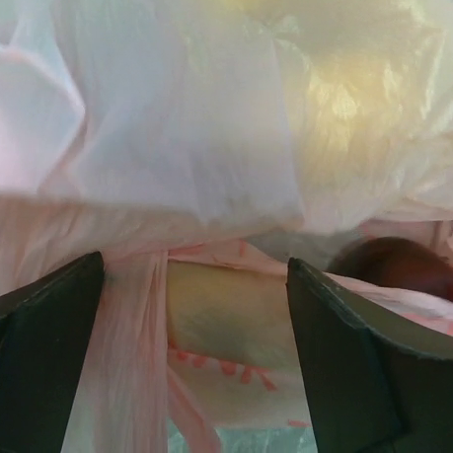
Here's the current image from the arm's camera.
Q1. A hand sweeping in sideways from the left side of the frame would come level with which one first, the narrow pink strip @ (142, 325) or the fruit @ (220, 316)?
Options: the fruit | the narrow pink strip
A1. the narrow pink strip

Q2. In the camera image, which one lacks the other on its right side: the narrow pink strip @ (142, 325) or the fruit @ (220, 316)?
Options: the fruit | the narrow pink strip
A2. the fruit

